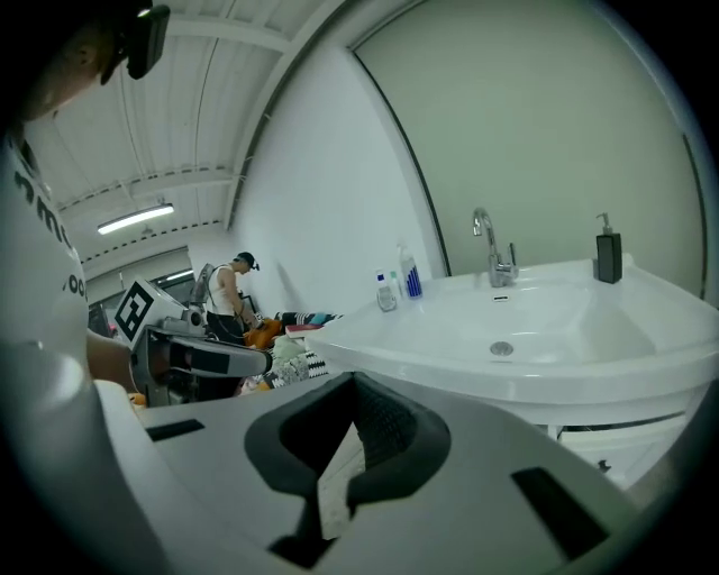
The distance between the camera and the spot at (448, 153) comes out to 60.6 centimeters.
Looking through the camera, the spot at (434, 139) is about 61.8 centimeters away.
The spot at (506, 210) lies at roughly 54.2 centimeters from the camera.
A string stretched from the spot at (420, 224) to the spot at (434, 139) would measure 45.8 centimeters.
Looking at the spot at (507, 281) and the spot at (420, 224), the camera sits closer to the spot at (507, 281).
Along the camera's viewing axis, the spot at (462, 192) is 63.9 centimeters out.
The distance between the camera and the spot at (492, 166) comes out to 51.1 centimeters.
